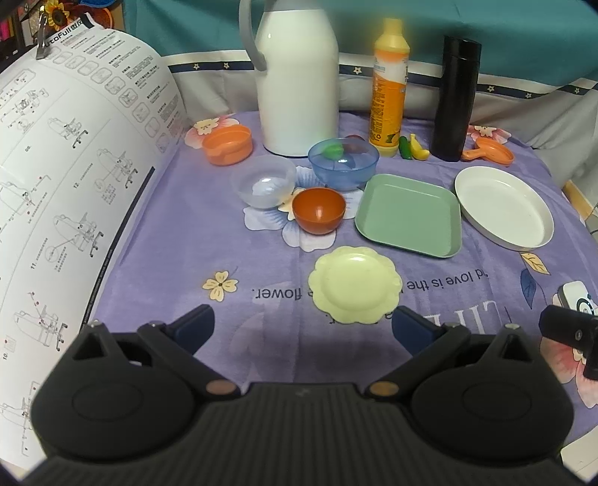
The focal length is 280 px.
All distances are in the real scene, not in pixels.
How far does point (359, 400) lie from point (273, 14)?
0.46 m

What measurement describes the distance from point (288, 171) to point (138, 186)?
27.5 cm

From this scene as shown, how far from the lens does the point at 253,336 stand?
0.26m

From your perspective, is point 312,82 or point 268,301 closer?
point 268,301

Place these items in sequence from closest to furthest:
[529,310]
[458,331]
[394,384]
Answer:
[394,384] < [458,331] < [529,310]

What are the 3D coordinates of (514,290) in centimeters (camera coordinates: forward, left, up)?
(26.7, -26.5, -6.3)

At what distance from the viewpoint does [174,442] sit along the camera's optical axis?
40 mm

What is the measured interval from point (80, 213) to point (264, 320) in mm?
323

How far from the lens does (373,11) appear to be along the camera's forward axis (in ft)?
1.12

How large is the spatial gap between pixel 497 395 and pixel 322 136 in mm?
467

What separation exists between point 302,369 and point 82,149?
44.9 cm

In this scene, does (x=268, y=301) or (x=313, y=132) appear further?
(x=313, y=132)

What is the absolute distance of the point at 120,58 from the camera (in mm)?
382

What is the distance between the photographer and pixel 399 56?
32.8 centimetres

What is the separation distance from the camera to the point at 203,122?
579mm

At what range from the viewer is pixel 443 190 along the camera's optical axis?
381mm

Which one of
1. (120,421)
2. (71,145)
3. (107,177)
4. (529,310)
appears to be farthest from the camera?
(107,177)

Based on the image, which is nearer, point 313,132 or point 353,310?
point 353,310

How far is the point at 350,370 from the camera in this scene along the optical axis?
234mm

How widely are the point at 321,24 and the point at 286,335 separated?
430 millimetres

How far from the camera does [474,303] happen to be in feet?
0.86

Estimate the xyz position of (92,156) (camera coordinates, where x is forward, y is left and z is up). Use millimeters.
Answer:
(340, 339, 134)

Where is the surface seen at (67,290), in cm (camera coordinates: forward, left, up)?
(28.6, 33.4, -7.2)
